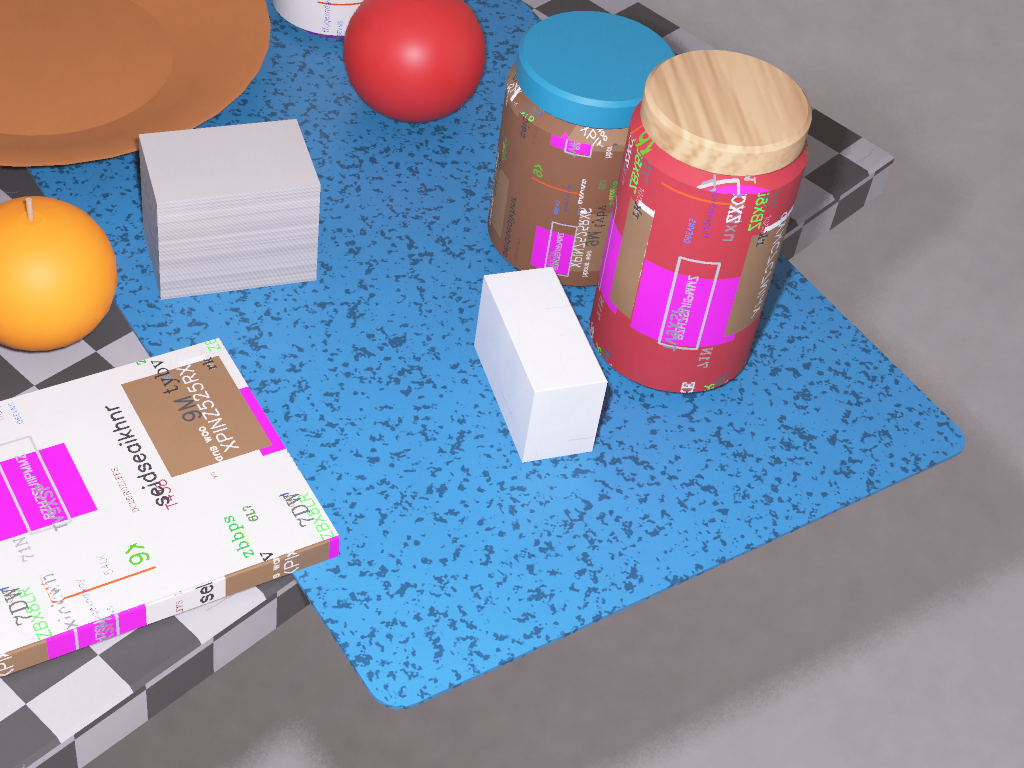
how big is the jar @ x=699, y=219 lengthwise 149 millimeters
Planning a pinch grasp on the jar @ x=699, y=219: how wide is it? 71 millimeters
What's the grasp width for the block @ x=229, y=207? 81 millimeters
